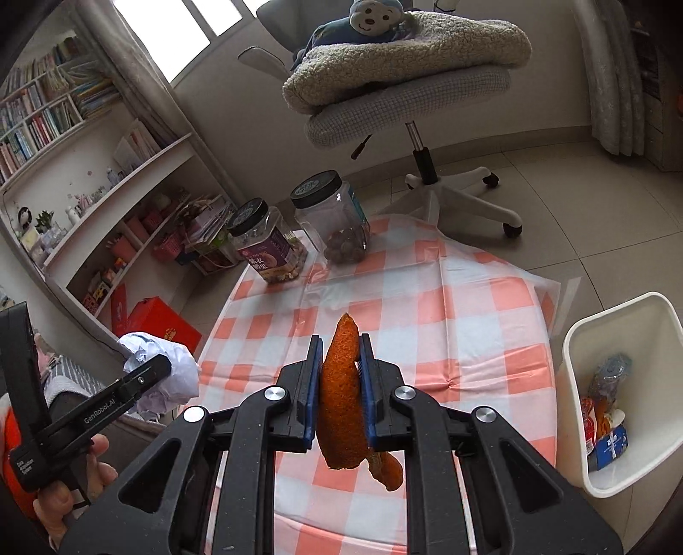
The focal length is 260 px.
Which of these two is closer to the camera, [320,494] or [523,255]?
[320,494]

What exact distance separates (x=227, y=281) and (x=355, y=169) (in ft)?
2.879

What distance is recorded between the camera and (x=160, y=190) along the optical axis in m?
1.180

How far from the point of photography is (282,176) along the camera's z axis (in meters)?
1.322

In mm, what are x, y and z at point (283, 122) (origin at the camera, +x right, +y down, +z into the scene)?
(-283, -759, 1095)

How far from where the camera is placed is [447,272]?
0.365 metres

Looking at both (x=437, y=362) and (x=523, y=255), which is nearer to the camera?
(x=437, y=362)

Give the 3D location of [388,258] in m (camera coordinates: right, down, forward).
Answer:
(0.081, -0.036, 0.451)

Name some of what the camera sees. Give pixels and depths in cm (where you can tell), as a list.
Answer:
- white bin (619, 325)
- table (427, 316): 34.1 cm

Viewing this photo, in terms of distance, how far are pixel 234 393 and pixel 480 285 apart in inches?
16.74

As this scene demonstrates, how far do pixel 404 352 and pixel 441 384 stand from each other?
6.8 centimetres

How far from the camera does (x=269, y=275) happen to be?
0.543 m

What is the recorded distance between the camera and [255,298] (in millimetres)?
555

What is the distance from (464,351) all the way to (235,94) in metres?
1.389

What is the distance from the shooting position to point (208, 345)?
0.523m

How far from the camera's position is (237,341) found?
48.6cm

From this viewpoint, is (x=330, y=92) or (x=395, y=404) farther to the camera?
(x=330, y=92)

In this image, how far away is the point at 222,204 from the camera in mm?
1298
